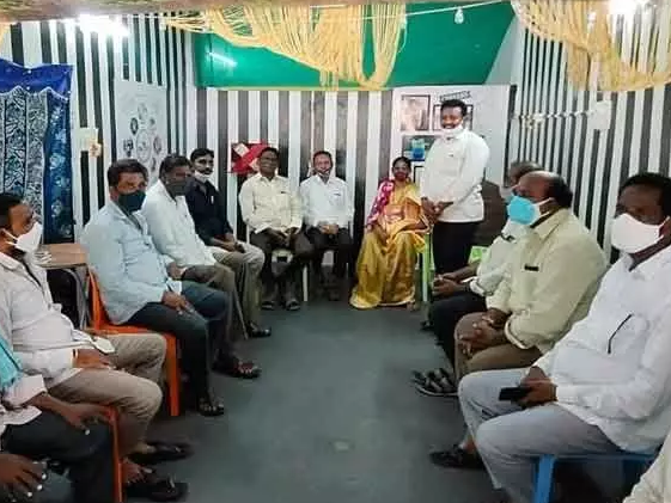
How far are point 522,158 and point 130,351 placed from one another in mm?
4619

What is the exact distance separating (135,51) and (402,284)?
10.0ft

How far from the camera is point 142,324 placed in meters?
3.68

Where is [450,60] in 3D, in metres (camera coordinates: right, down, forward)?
(1.08, -1.82, 7.02)

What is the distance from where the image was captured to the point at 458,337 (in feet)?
12.2

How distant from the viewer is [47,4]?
2209 mm

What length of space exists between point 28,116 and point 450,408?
3.14m

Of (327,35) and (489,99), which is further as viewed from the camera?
(489,99)

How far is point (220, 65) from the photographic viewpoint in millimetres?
7301

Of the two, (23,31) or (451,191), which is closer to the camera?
(23,31)

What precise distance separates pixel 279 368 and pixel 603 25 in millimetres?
2585

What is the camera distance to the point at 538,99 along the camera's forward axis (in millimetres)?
6080

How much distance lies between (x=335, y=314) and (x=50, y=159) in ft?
8.10

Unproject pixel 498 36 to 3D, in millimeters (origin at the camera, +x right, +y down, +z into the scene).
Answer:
(1522, -2034, 7002)

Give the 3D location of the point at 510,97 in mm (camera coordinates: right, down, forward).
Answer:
(1617, -1440, 6926)

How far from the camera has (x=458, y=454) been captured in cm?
324

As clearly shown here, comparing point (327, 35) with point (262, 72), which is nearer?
point (327, 35)

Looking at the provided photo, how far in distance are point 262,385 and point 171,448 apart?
3.31 feet

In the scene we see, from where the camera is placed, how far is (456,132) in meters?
5.58

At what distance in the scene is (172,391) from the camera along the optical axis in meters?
3.62

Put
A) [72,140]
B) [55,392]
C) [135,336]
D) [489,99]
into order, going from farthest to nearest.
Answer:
[489,99]
[72,140]
[135,336]
[55,392]

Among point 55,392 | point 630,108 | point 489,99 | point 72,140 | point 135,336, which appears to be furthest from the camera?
point 489,99

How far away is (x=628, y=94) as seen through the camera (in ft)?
13.5
